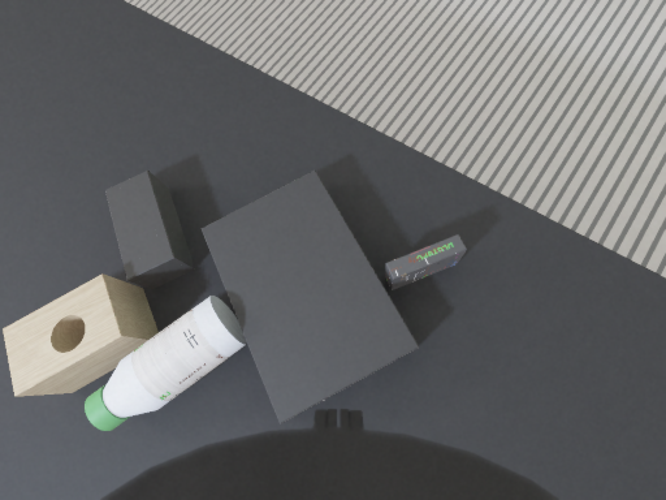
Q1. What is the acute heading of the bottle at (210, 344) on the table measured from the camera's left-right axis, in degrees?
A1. Roughly 36°.

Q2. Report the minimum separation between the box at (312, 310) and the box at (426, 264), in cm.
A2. Roughly 0.8 centimetres.

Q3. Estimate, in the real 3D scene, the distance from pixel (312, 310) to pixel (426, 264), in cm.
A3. Roughly 8.7 centimetres.

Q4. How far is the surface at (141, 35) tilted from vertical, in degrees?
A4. Roughly 90°.

